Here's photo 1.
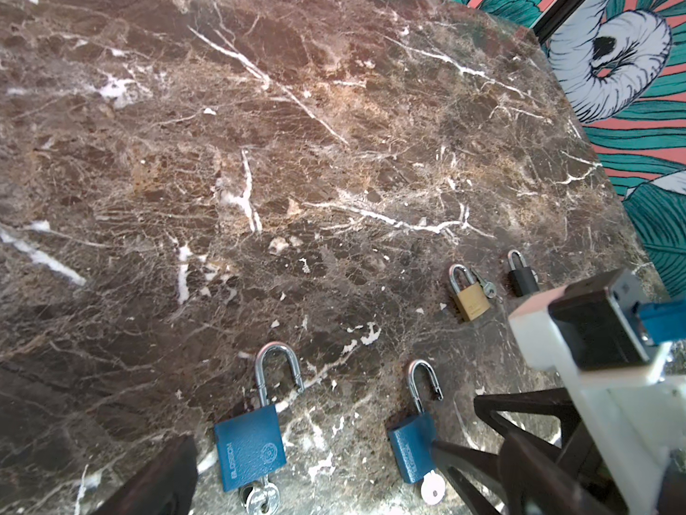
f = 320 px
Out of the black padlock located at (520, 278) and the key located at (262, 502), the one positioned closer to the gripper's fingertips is the key.
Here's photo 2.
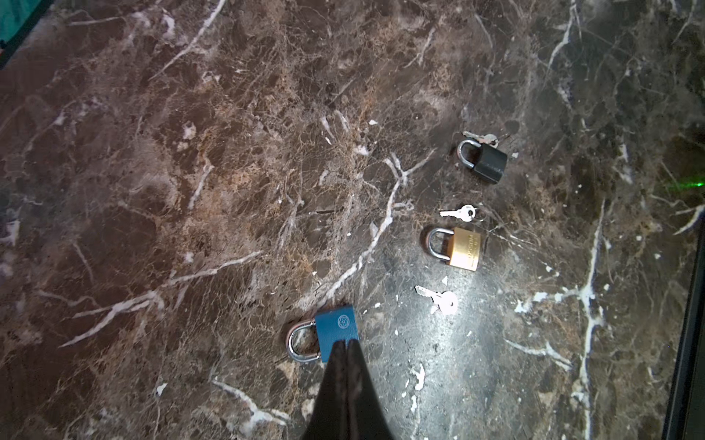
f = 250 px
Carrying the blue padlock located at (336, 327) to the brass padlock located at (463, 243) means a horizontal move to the right in the frame.
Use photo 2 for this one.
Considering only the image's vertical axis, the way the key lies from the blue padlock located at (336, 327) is up.
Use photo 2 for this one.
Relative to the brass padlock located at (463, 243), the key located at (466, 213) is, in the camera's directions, 9 millimetres right, 27 millimetres up and 13 millimetres forward.
